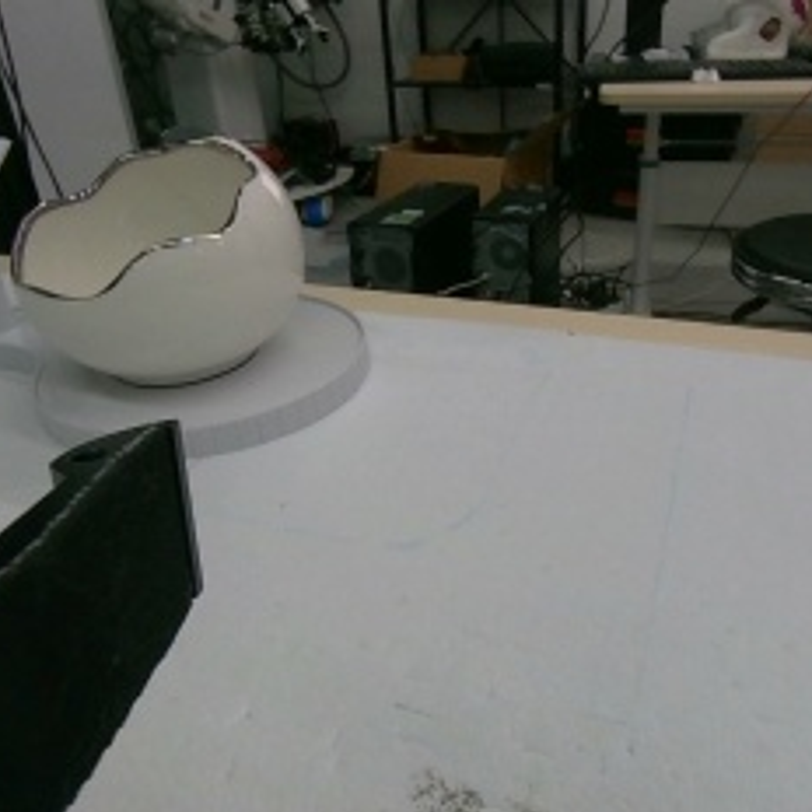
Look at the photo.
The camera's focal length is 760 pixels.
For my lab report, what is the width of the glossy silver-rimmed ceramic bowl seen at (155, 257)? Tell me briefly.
126 millimeters wide.
